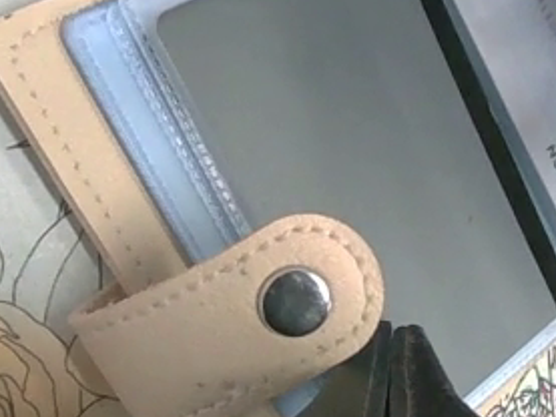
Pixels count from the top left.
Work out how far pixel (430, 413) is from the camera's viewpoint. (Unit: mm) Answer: 99 mm
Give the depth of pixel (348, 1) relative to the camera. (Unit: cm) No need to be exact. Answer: 15 cm
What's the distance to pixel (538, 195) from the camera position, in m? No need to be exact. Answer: 0.17 m
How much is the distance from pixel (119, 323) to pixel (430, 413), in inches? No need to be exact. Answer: 2 in
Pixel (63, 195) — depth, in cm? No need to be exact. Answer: 14 cm
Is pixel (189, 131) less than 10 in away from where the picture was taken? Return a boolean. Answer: true
